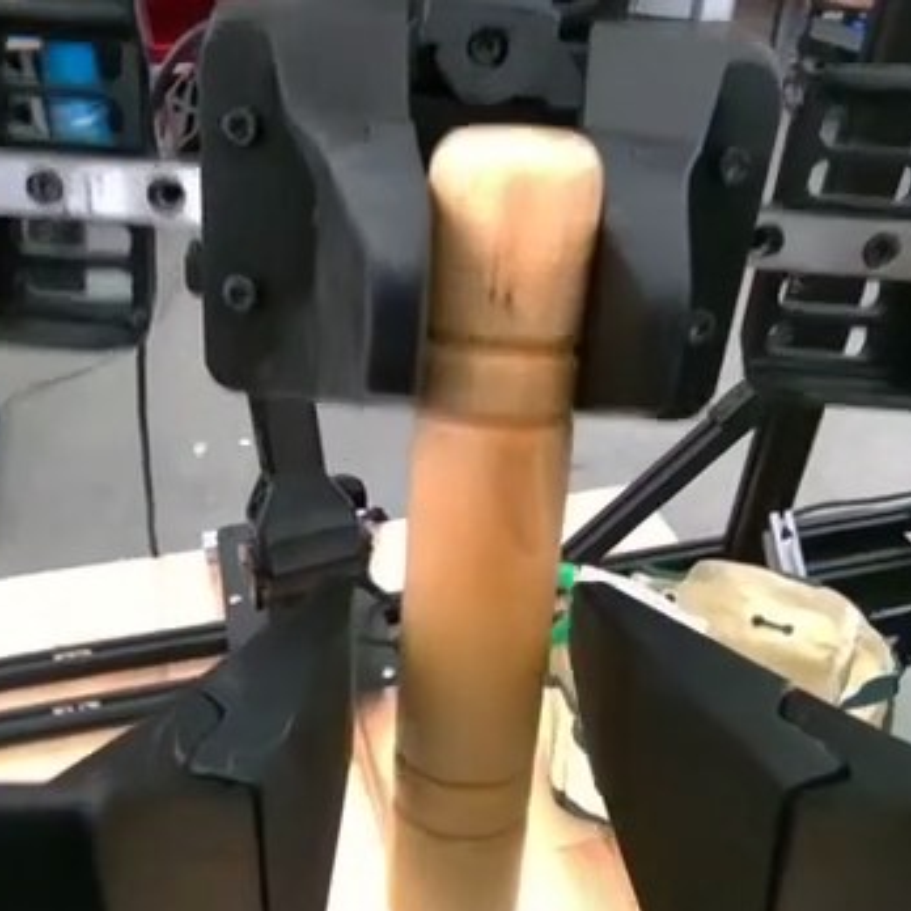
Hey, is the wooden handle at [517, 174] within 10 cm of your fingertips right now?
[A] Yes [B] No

A

